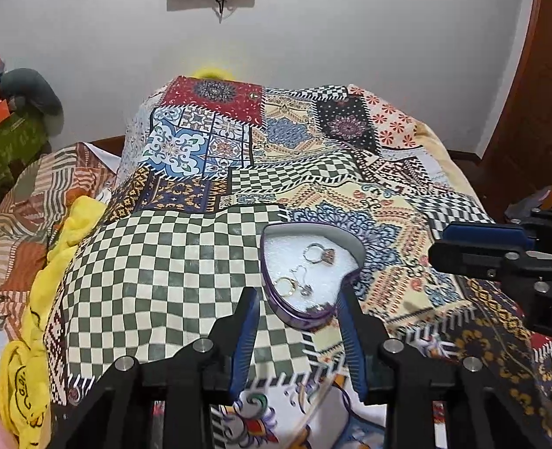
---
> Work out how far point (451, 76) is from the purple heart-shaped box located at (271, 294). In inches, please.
approx. 73.5 in
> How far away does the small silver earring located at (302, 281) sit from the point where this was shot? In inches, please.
approx. 9.1 in
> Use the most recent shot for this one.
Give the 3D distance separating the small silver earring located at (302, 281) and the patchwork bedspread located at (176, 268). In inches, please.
approx. 4.7 in
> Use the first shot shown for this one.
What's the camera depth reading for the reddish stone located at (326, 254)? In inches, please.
approx. 9.7 in
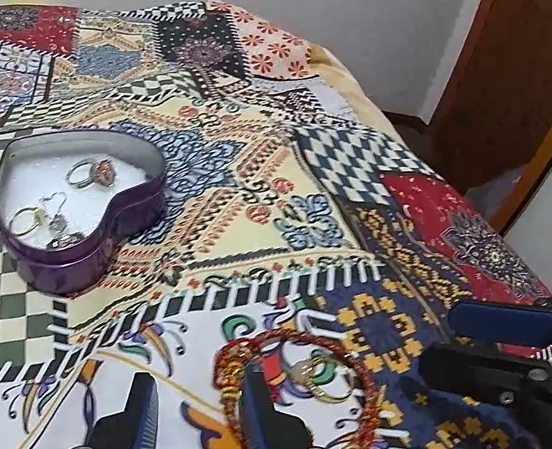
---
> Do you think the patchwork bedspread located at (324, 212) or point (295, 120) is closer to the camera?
the patchwork bedspread located at (324, 212)
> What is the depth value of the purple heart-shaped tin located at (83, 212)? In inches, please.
approx. 6.9 in
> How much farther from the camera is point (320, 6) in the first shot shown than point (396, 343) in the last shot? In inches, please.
32.5 in
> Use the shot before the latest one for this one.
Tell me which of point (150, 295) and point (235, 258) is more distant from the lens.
point (235, 258)
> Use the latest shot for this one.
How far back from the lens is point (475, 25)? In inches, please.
approx. 65.6 in
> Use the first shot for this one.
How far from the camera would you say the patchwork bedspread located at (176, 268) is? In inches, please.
approx. 9.5 in
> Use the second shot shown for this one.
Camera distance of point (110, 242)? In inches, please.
approx. 7.0 in
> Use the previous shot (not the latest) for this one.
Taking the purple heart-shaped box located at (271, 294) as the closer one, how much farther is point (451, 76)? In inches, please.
approx. 41.9 in
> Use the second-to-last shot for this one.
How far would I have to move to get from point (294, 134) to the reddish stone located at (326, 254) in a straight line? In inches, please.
approx. 16.5 in
